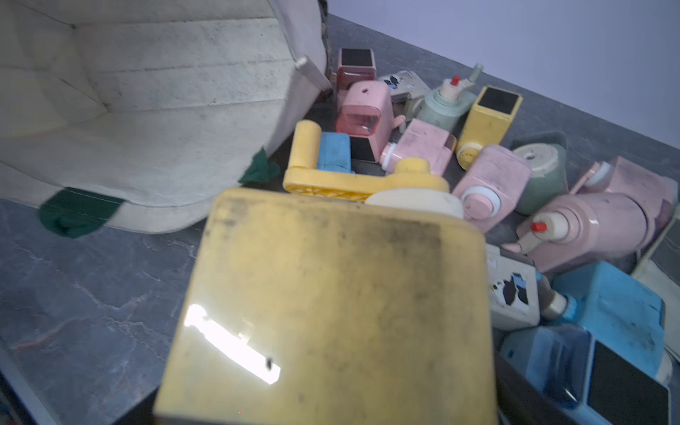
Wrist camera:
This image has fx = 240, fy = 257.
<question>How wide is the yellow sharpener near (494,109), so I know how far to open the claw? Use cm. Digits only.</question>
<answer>4.7</answer>
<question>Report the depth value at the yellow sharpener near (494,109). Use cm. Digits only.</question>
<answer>28.1</answer>
